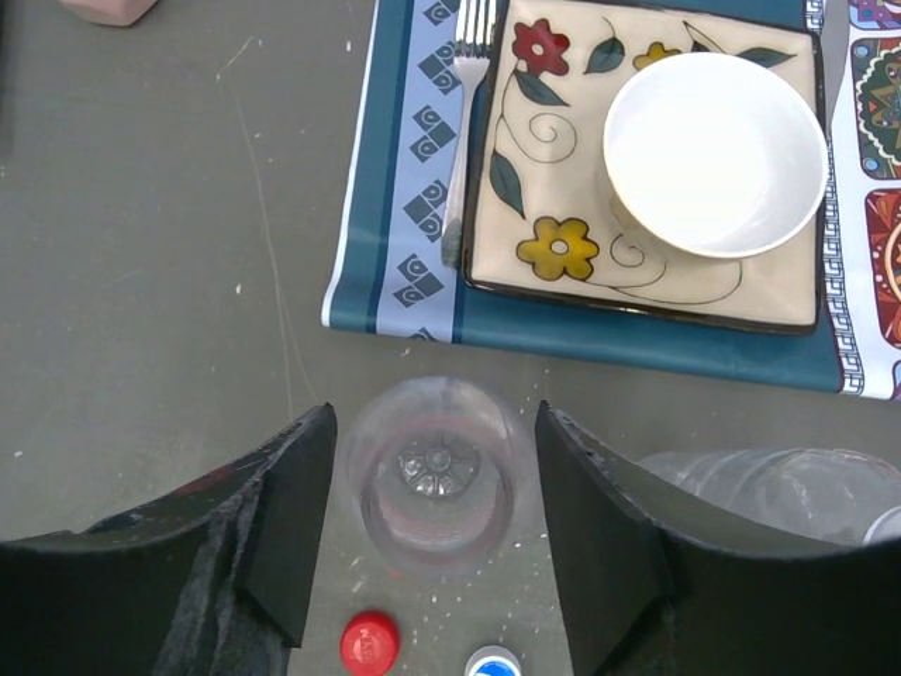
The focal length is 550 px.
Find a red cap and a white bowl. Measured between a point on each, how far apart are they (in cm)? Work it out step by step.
Red cap: pixel (370, 641), depth ≈ 29.3 cm
White bowl: pixel (718, 155), depth ≈ 30.8 cm
Gap in the image plane ≈ 32.8 cm
Depth gap = 30.8 - 29.3 = 1.5 cm
Total distance = √(gap in the image plane² + depth gap²) = √(32.8² + 1.5²) = 32.8 cm
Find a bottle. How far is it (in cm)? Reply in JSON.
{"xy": [834, 496], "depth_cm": 15.5}
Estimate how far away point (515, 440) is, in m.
0.33
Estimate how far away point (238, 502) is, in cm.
8.3
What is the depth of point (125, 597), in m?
0.05
